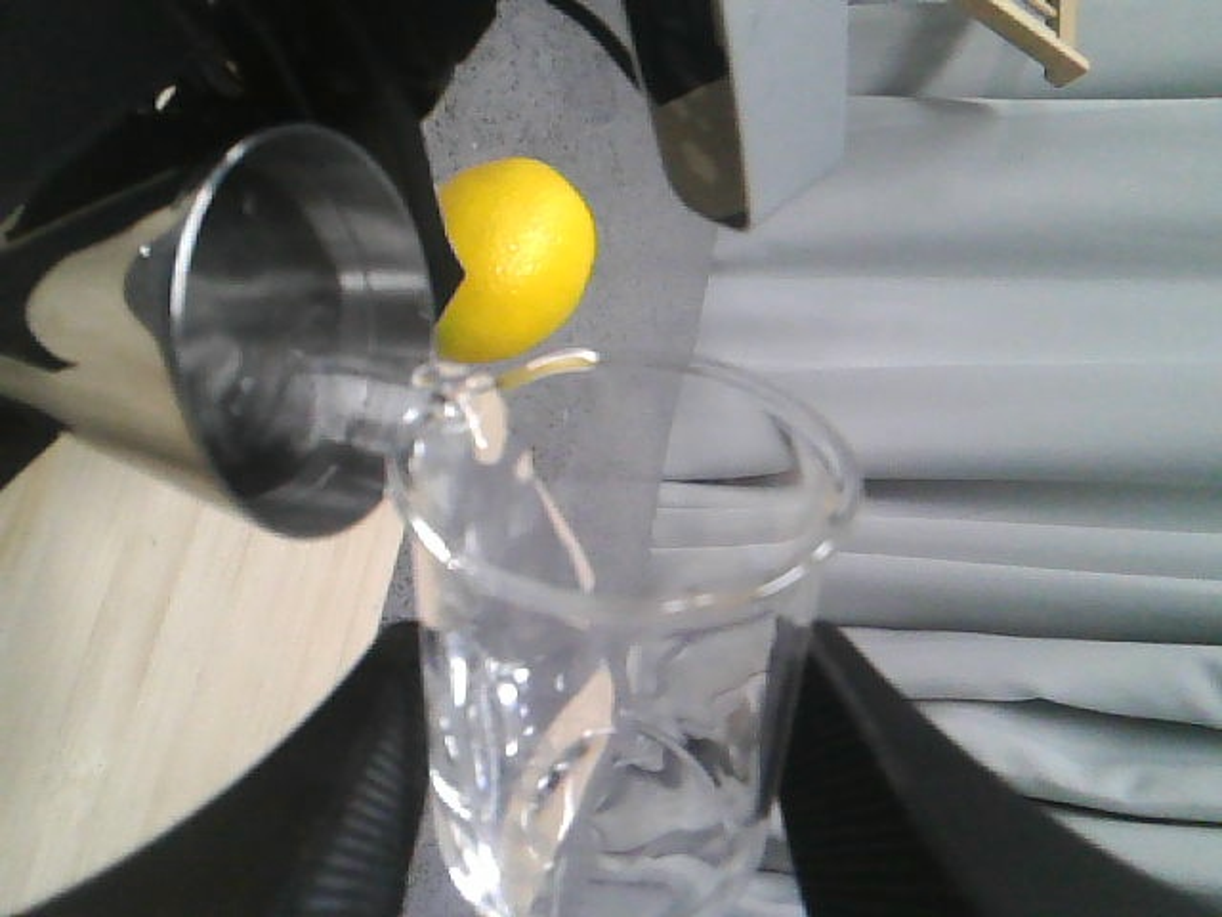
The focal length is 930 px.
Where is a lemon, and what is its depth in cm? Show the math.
Position in the image: (520, 224)
Edge pixels: (514, 353), (520, 157)
Size in pixels = √((520 - 514)² + (353 - 157)²) = 196 px
Real size ≈ 7.1 cm
Depth = focal length × real size / size in pixels = 930 × 7.1 / 196 = 33.7 cm
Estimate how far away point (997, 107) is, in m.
0.746
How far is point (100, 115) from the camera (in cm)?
11.5
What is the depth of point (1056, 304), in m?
0.711
